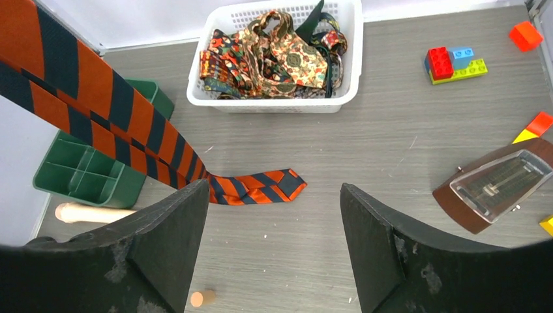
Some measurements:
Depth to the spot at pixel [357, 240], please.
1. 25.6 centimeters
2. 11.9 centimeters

2. 11.9 centimeters

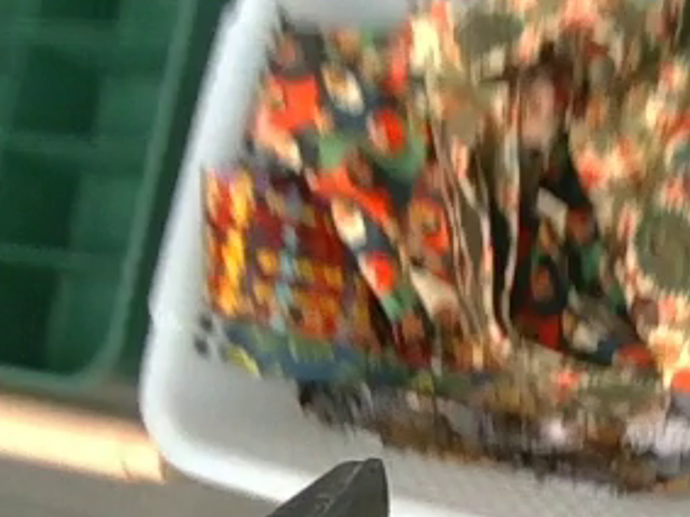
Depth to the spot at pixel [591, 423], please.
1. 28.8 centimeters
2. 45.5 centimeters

2. 45.5 centimeters

